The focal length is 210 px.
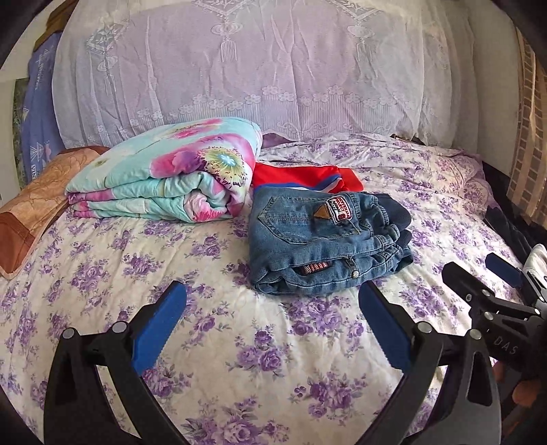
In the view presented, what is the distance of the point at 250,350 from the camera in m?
0.17

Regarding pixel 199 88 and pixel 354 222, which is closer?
pixel 354 222

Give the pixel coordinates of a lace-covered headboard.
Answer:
(256,68)

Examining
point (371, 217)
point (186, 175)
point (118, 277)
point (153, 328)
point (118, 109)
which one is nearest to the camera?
point (153, 328)

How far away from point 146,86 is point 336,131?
2.197 ft

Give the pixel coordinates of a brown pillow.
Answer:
(31,202)

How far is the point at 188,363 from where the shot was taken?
14.8 cm

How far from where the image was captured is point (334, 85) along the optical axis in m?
0.55

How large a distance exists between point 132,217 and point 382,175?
64.1 centimetres

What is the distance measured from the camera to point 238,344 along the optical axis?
172mm

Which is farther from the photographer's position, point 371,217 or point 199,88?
point 199,88

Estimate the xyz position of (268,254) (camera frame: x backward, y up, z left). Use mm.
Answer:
(-228, -32, 3)

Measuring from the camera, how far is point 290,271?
0.724 feet

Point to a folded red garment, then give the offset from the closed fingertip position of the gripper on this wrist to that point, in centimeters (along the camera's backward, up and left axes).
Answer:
(304, 176), offset (-35.4, 14.9, -7.7)

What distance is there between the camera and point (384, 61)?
0.47 m

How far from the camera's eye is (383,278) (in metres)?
0.26

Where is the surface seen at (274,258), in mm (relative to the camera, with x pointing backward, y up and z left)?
(-222, -35, -3)

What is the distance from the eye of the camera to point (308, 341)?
7.32 inches

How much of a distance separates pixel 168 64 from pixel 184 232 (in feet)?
1.93

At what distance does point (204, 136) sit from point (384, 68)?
61.6 cm

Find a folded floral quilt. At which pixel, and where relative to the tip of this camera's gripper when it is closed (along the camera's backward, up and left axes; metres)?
(167, 174), offset (-0.179, 0.117, 0.171)
